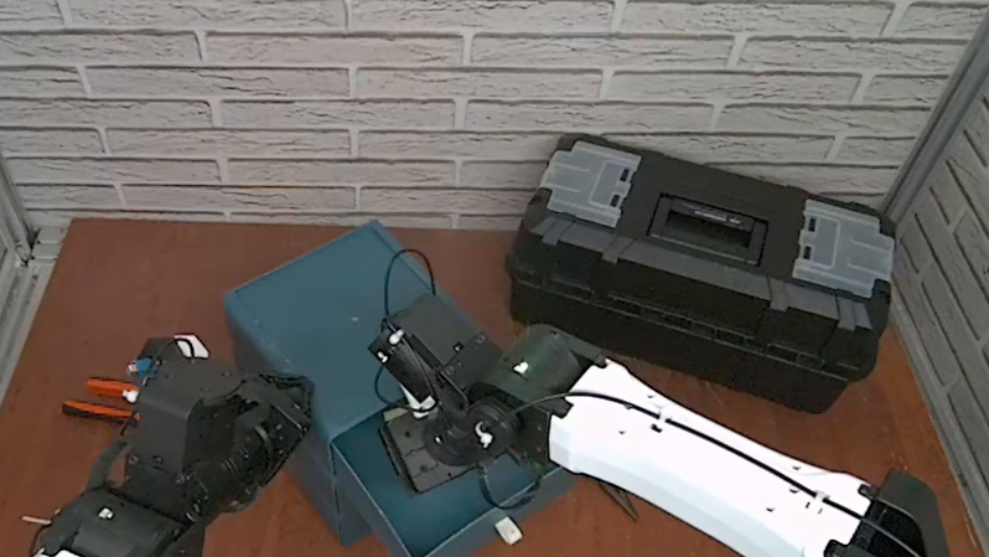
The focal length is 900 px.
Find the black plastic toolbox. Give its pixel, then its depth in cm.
(714, 272), 97.0 cm
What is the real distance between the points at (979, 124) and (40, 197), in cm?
118.9
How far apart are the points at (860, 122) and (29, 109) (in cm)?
103.7
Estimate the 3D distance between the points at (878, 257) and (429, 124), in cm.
54.1
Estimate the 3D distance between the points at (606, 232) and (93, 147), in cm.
66.2
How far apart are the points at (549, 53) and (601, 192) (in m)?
0.177
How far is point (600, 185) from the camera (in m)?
1.045
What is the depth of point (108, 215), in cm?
124.9
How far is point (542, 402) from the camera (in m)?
0.567
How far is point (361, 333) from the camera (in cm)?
85.0
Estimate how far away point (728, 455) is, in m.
0.527
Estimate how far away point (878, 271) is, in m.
0.961
